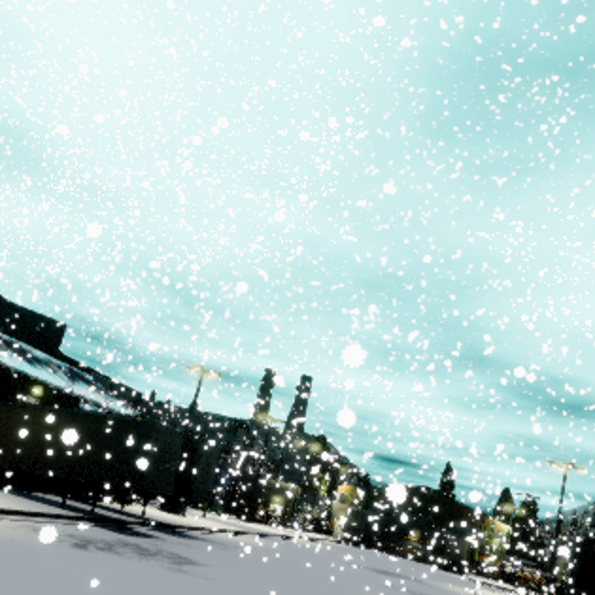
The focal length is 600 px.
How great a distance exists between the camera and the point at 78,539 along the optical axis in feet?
58.2

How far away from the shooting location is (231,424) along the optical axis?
67234 millimetres

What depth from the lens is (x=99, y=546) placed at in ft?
56.6

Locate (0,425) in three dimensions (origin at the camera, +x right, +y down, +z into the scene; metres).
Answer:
(-12.74, 5.63, 25.08)

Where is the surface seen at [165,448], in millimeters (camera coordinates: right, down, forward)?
(-5455, 6325, 24067)

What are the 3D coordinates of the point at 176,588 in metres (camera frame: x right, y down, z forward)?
(-2.93, 7.06, 13.72)

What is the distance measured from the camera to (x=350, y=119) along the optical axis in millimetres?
6796

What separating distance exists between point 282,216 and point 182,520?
30.0 meters

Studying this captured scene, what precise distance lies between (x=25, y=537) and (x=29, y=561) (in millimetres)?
3558

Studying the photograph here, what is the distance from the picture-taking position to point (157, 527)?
2766 centimetres

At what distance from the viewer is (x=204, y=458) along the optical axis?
28375 mm

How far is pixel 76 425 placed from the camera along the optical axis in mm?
24204

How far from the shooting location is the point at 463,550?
66442 millimetres

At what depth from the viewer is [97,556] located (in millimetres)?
15444
